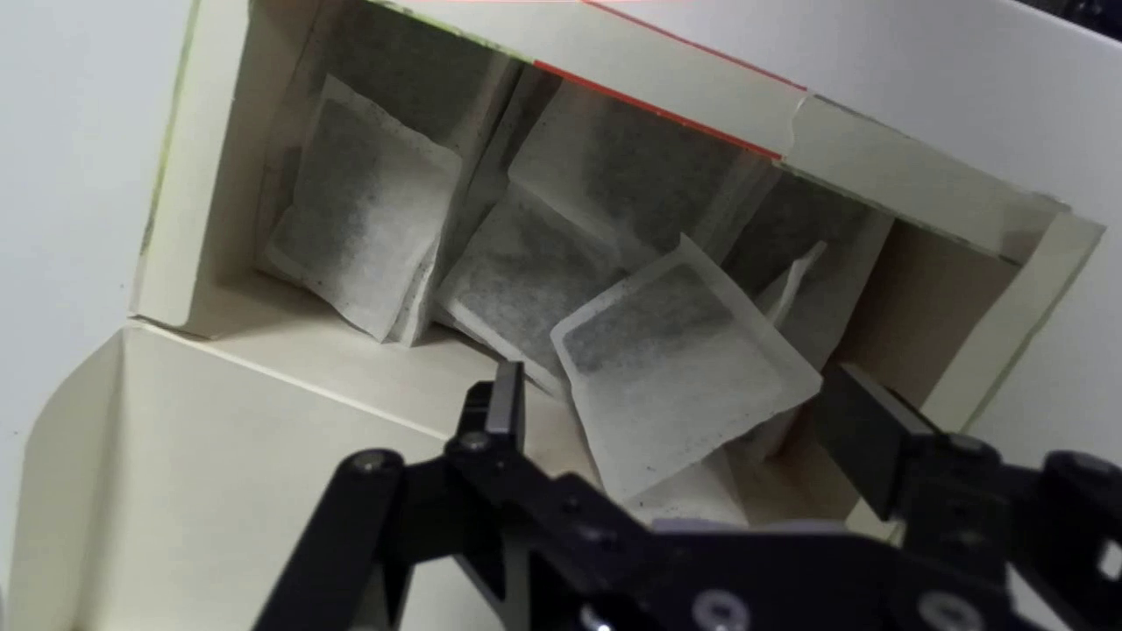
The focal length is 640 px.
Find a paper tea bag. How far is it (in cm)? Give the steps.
Position in the image: (687, 371)
Edges: (584, 425), (757, 309)
Apparent size = √((757 - 584)² + (425 - 309)²) = 208 px
Physical size ≈ 6.6 cm
Distance from the camera = focal length × physical size / apparent size = 640 × 6.6 / 208 = 20.3 cm
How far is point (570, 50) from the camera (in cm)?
16.2
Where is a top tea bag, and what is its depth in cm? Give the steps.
Position in the image: (641, 178)
Edges: (524, 142), (739, 230)
Apparent size = √((739 - 524)² + (230 - 142)²) = 232 px
Physical size ≈ 8.7 cm
Distance from the camera = focal length × physical size / apparent size = 640 × 8.7 / 232 = 24.0 cm
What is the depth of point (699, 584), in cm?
7.7
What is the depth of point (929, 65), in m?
0.286
